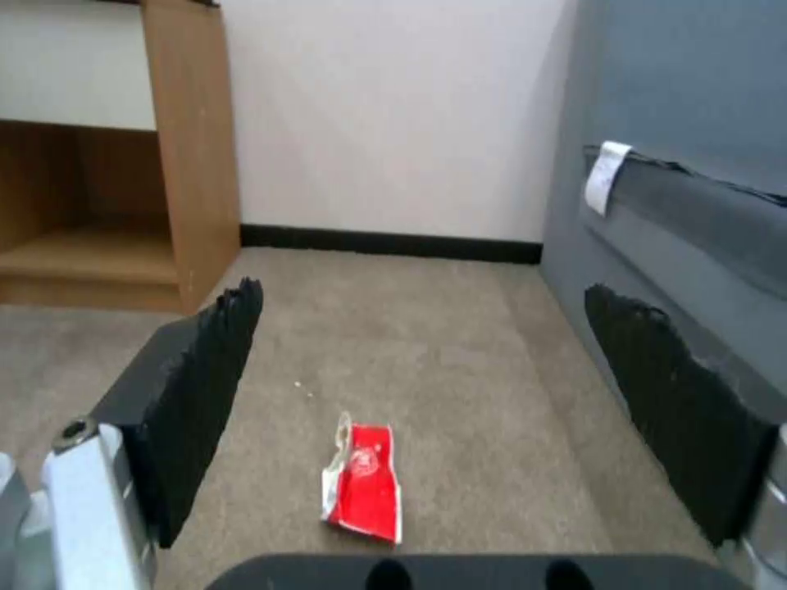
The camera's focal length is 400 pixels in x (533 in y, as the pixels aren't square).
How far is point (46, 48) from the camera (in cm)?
63.9
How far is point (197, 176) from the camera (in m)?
0.819
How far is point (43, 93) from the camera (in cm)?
66.3
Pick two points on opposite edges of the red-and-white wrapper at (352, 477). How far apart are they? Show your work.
Real size: about 9.7 cm
Opposite edges: (322, 477), (396, 478)
Size in pixels = sqrt((396 - 322)^2 + (478 - 477)^2) = 74 px
